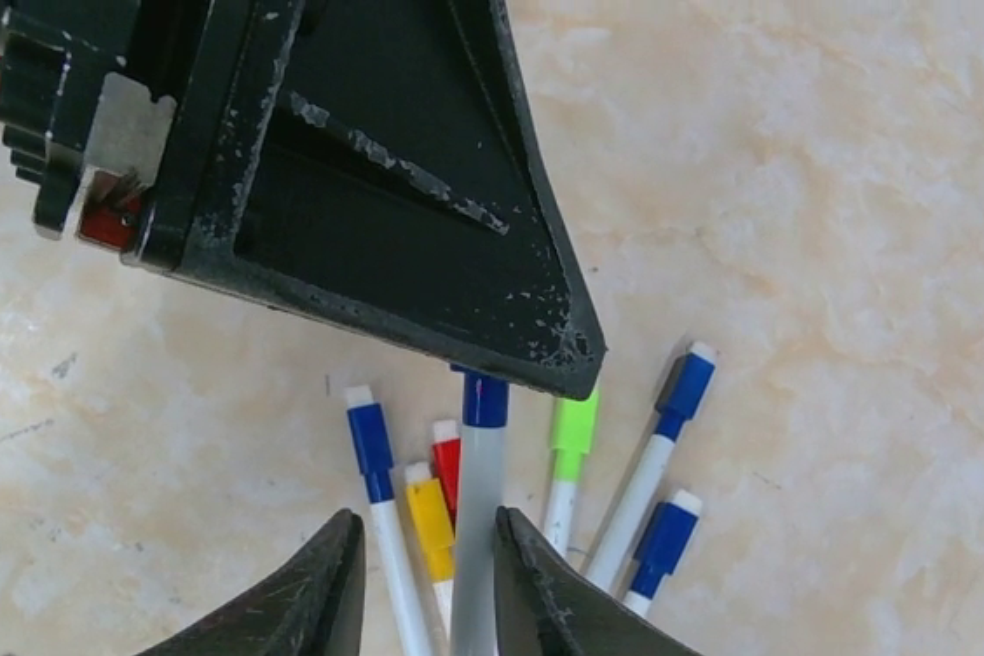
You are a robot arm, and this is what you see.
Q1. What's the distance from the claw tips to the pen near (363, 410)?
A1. 5 inches

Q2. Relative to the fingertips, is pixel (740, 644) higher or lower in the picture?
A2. lower

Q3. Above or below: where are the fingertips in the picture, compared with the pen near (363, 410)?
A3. below

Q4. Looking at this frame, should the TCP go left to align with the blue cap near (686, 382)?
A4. no

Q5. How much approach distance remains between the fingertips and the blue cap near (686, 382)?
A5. 4 inches

